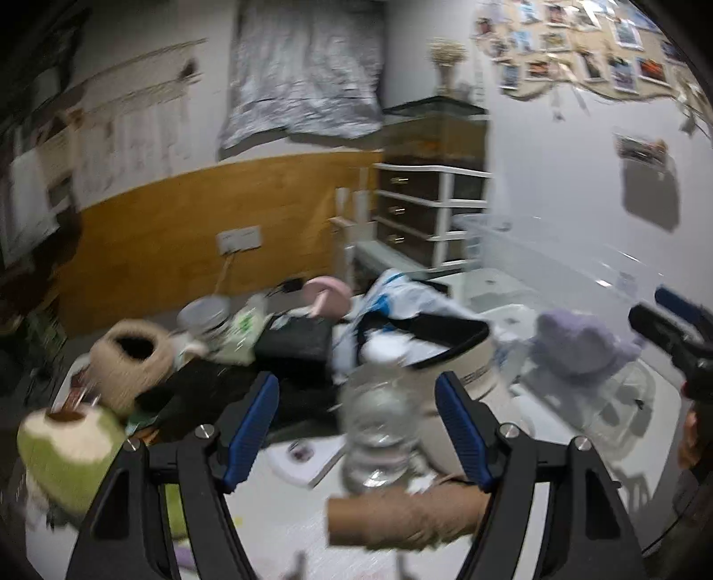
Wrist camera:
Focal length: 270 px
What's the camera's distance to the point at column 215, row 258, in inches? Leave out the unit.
39.2
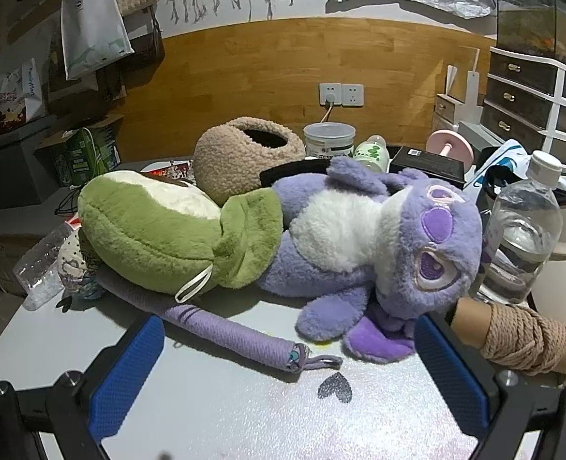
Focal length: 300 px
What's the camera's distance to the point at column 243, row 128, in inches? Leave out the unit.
16.2
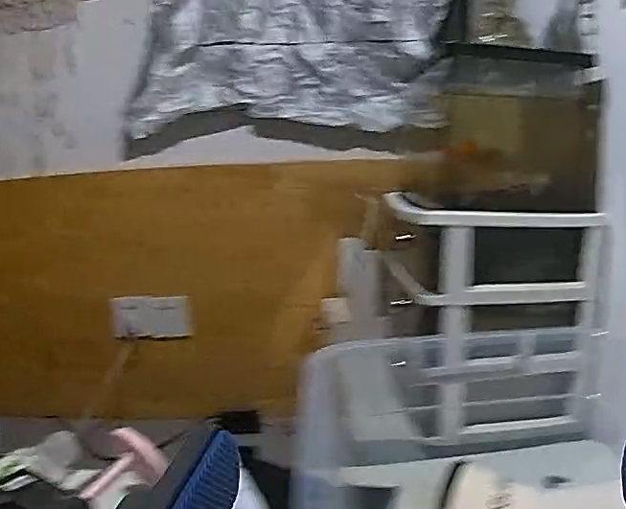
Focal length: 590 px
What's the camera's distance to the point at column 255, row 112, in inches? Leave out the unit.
47.4
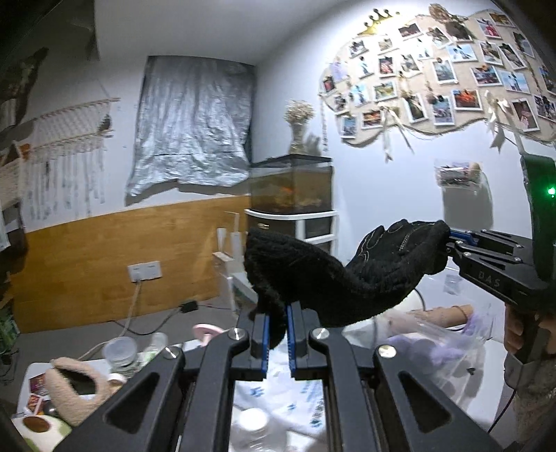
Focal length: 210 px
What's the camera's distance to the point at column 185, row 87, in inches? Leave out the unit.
35.2
